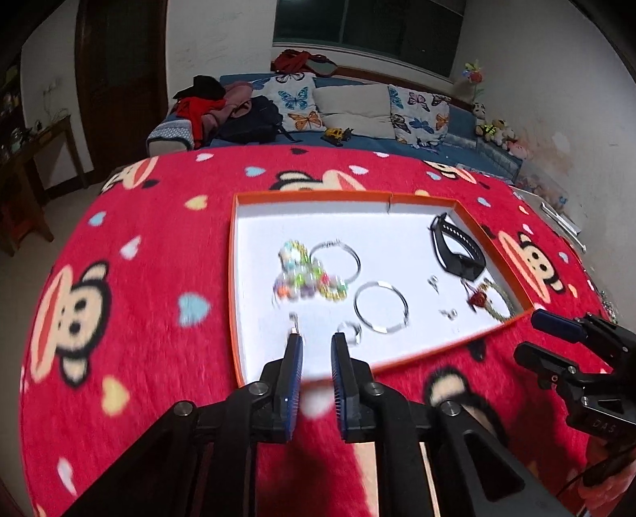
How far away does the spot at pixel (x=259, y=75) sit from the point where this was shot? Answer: Its depth is about 134.8 cm.
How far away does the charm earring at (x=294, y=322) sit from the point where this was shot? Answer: Its depth is about 18.7 cm.
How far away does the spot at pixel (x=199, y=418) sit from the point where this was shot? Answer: Its depth is about 6.2 cm.
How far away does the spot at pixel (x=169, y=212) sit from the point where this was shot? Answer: Its depth is about 26.8 cm.
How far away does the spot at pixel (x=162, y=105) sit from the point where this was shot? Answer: Its depth is about 135.1 cm.
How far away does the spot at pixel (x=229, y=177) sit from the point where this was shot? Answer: Its depth is about 33.2 cm.
